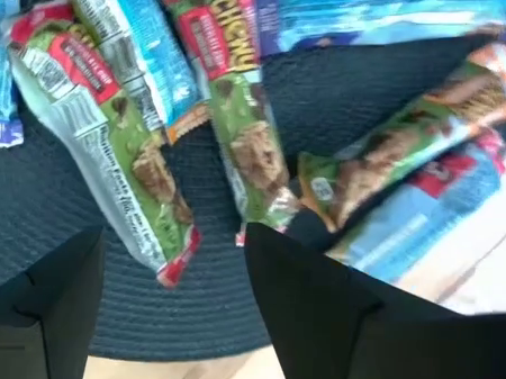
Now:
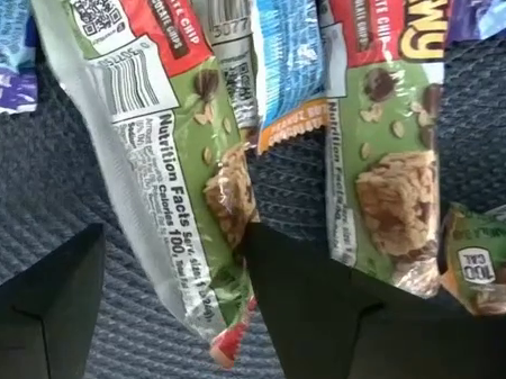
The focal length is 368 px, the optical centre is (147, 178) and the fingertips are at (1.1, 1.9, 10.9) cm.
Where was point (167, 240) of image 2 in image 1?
[120, 204]
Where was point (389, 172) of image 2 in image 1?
[244, 138]
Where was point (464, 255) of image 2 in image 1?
[314, 184]
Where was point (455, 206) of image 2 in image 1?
[303, 154]
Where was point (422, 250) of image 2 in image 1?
[275, 181]
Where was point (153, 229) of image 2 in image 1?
[112, 199]
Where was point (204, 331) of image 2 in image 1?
[153, 265]
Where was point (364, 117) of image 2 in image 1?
[223, 108]
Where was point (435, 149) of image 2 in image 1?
[270, 119]
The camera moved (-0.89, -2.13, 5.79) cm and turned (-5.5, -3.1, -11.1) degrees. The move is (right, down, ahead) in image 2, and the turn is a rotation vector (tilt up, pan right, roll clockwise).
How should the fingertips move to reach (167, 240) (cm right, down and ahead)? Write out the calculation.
Match in image 1: (120, 204)
Lens distortion: small
Corrected for the turn = (120, 204) rotated by (5.5, 3.1, 11.1) degrees = (139, 165)
Shift in y = 165 - 240 = -75 px
Pixels from centre = 165 - 178 = -13 px
Depth = (focal length * move down - pixels from centre * move ahead) / shift = (368 * (-2.13) - (-13) * 5.79) / (-75) = (-783.84 - (-75.27)) / (-75) = -708.57 / (-75) = 9.4 cm
Right of the camera = (x - centre x) * depth / focal length = (167 - 147) * 9.4 / 368 = 0.5 cm
Down from the camera = (y - centre y) * depth / focal length = (240 - 178) * 9.4 / 368 = 1.6 cm
From the fingertips = (right, down, depth) - fingertips = (0.5, 1.6, 9.4) - (1.1, 1.9, 10.9) = (-0.6, -0.3, -1.5) cm
Between the fingers? yes
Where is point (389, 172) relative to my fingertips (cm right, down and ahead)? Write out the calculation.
Match in image 1: (244, 138)
Lens distortion: small
Corrected for the turn = (244, 138) rotated by (5.5, 3.1, 11.1) degrees = (276, 123)
Shift in x = 276 - 389 = -113 px
Pixels from centre = 276 - 147 = 129 px
Depth = (focal length * move right - pixels from centre * move ahead) / shift = (368 * (-0.89) - 129 * 5.79) / (-113) = (-327.52 - 746.91) / (-113) = -1074.43 / (-113) = 9.5 cm
Right of the camera = (x - centre x) * depth / focal length = (389 - 147) * 9.5 / 368 = 6.2 cm
Down from the camera = (y - centre y) * depth / focal length = (172 - 178) * 9.5 / 368 = -0.2 cm
From the fingertips = (right, down, depth) - fingertips = (6.2, -0.2, 9.5) - (1.1, 1.9, 10.9) = (5.1, -2.1, -1.4) cm
Between the fingers? no
